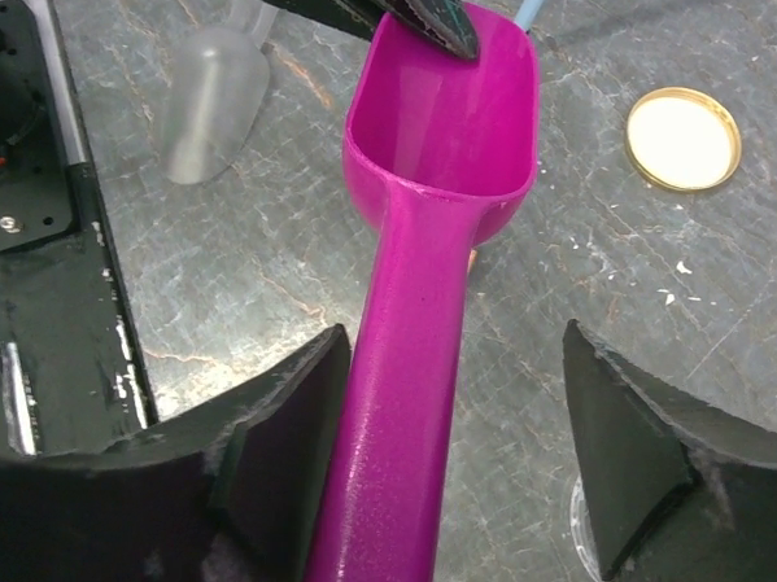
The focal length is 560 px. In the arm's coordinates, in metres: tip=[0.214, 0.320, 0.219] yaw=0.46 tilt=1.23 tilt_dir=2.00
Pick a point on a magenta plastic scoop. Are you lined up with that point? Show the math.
Magenta plastic scoop: pixel (439, 148)
Where the gripper would land if it went straight down: (455, 337)
Error right in the image ~ -0.003 m
Error up in the image ~ 0.079 m
Image right, in the arm's axes = (cos(yaw), sin(yaw)) = (cos(0.46), sin(0.46)) = (0.896, 0.444)
Image up, in the arm's axes = (-sin(yaw), cos(yaw)) = (-0.444, 0.896)
Move = error right * image right + error up * image up = -0.003 * (0.896, 0.444) + 0.079 * (-0.444, 0.896) = (-0.038, 0.069) m
Target = tip + move = (0.214, 0.320) + (-0.038, 0.069) = (0.176, 0.389) m
Distance to move = sqrt((-0.038)**2 + 0.069**2) = 0.079 m
Lined up (within 0.02 m)? 0.079 >= 0.02, so no
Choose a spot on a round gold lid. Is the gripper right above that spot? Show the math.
Round gold lid: pixel (684, 143)
Where the gripper would land if it went straight down: (455, 337)
Error right in the image ~ 0.183 m
Error up in the image ~ 0.197 m
Image right, in the arm's axes = (cos(yaw), sin(yaw)) = (cos(0.46), sin(0.46)) = (0.896, 0.444)
Image up, in the arm's axes = (-sin(yaw), cos(yaw)) = (-0.444, 0.896)
Move = error right * image right + error up * image up = 0.183 * (0.896, 0.444) + 0.197 * (-0.444, 0.896) = (0.076, 0.258) m
Target = tip + move = (0.214, 0.320) + (0.076, 0.258) = (0.290, 0.578) m
Distance to move = sqrt(0.076**2 + 0.258**2) = 0.269 m
Lined up (within 0.02 m)? 0.269 >= 0.02, so no
